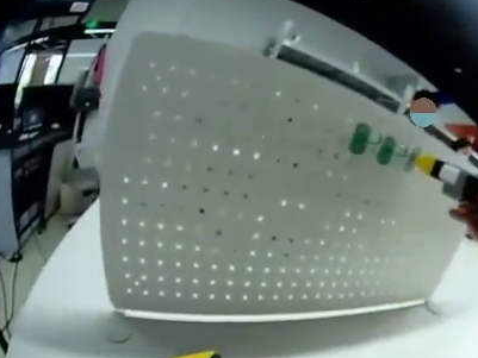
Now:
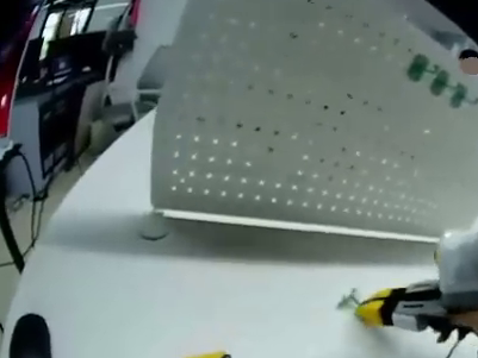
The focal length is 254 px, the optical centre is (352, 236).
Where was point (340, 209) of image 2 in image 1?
[301, 286]
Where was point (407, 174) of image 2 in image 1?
[367, 239]
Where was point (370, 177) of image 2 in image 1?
[328, 247]
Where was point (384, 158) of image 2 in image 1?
[341, 225]
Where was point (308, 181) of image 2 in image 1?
[263, 261]
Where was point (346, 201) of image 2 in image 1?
[306, 276]
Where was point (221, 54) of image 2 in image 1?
[157, 133]
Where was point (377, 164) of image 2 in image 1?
[334, 233]
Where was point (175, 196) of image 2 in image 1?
[133, 285]
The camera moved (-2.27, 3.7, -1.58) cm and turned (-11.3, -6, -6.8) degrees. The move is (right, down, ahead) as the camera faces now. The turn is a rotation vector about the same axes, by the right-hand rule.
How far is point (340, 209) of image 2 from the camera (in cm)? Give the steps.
Match in image 1: (301, 286)
Lens distortion: small
With the camera's turn undone = (301, 286) rotated by (11.3, 6, 6.8) degrees = (326, 230)
Parallax in y = 230 − 209 = 21 px
Pixels from centre = 230 − 236 = -6 px
Depth = (focal length × move down − pixels from centre × move ahead) ÷ parallax = (254 × 3.7 − (-6) × (-1.58)) ÷ 21 = (939.8 − 9.48) ÷ 21 = 930.32 ÷ 21 = 44.3 cm
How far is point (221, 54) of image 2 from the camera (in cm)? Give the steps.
Match in image 1: (157, 133)
Lens distortion: too large to triangulate
Depth by eye ≈ 20.5 cm
